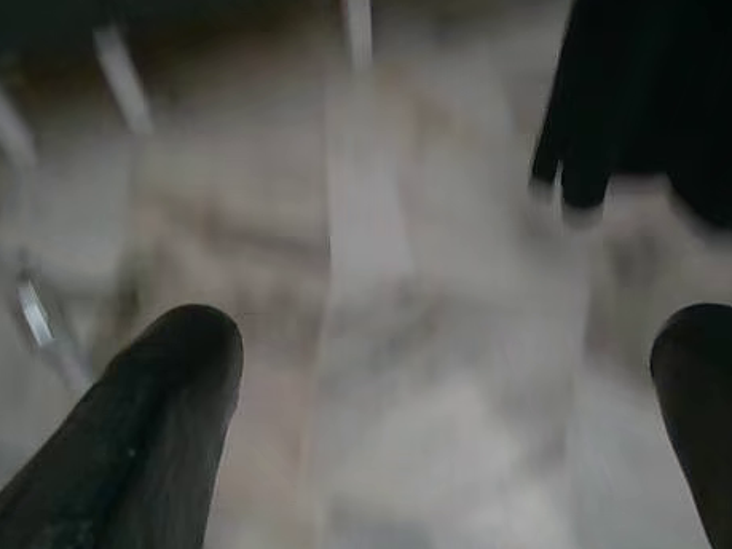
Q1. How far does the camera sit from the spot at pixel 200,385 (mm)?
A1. 82

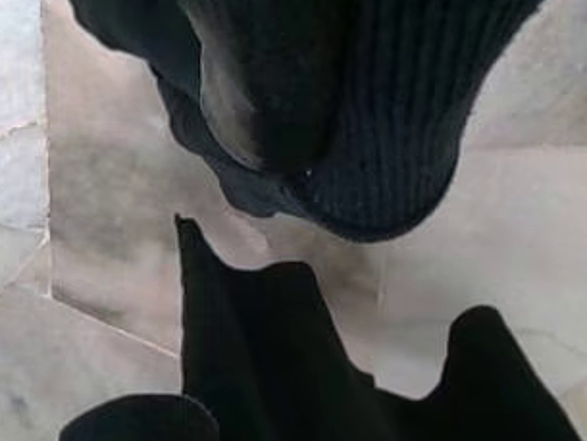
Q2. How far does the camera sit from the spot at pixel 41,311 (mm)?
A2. 706

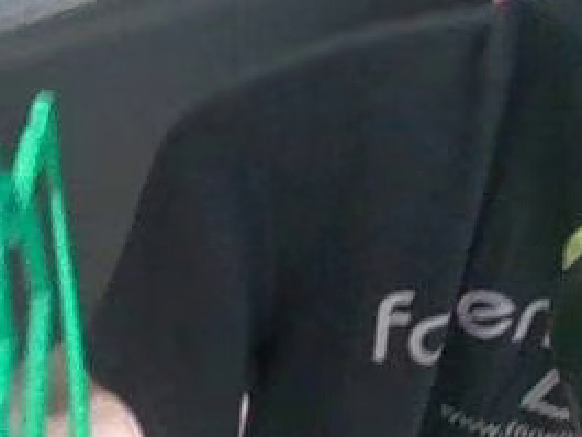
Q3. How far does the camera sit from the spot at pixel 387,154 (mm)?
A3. 381

